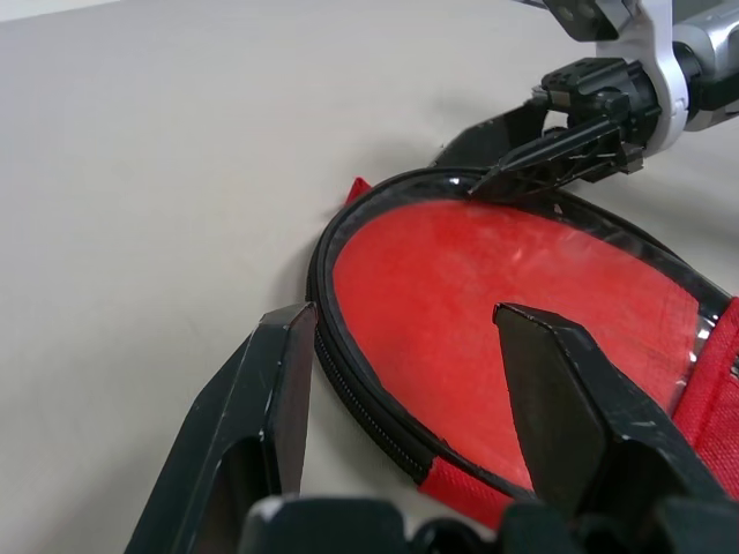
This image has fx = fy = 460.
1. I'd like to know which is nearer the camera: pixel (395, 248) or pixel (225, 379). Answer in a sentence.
That would be pixel (225, 379).
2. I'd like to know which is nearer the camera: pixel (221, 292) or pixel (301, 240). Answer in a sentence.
That would be pixel (221, 292).
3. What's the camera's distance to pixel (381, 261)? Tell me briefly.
Somewhere near 20.6 centimetres.
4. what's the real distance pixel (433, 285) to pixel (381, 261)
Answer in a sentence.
It comes to 2.6 centimetres.
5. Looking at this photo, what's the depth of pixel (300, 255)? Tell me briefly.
22.6 centimetres or so.
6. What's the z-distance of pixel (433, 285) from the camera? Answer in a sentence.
The camera is 20.2 centimetres from pixel (433, 285).
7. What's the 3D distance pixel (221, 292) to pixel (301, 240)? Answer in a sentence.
The distance is about 5.2 centimetres.
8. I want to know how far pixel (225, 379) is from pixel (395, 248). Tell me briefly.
About 15.1 centimetres apart.
